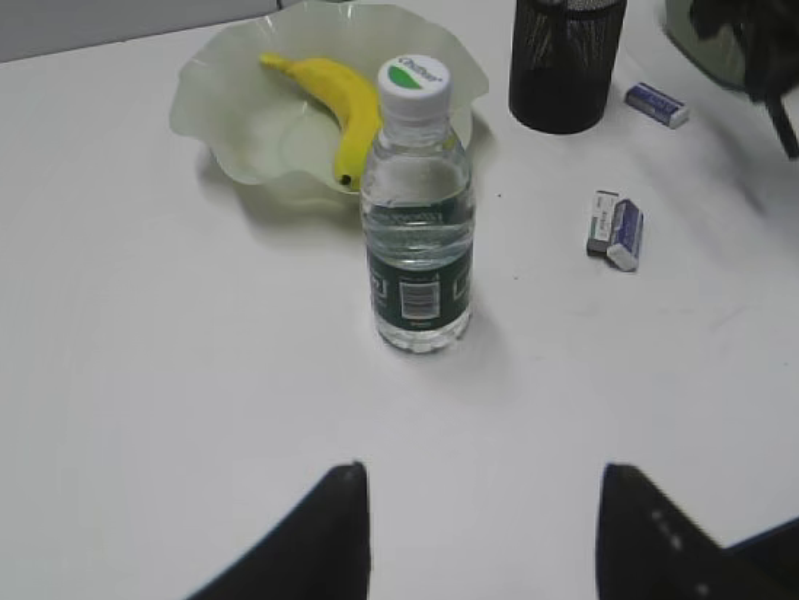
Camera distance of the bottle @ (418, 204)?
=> From where the picture was taken, the bottle @ (418, 204) is about 0.333m away.
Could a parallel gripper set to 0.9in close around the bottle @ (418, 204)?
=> Nope.
